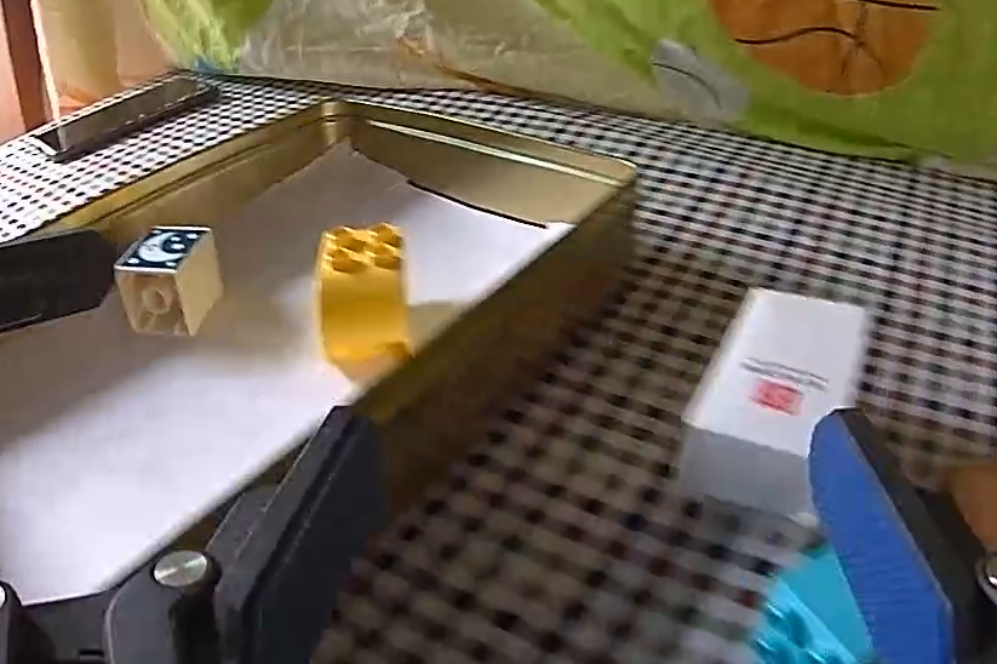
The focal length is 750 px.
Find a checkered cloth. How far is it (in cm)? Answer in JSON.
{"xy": [533, 648], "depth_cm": 17.1}
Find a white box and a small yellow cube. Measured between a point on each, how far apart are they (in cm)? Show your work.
White box: at (789, 359), depth ~ 20.9 cm
Small yellow cube: at (357, 265), depth ~ 25.5 cm
Difference across the image ~ 14.2 cm
Depth difference = 25.5 - 20.9 = 4.6 cm
Total distance = sqrt(difference across the image**2 + depth difference**2) = sqrt(14.2**2 + 4.6**2) = 14.9 cm
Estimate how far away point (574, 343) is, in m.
0.29
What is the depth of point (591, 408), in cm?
25.9
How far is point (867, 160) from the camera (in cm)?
46.4
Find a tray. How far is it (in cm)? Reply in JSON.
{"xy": [433, 402], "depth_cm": 21.0}
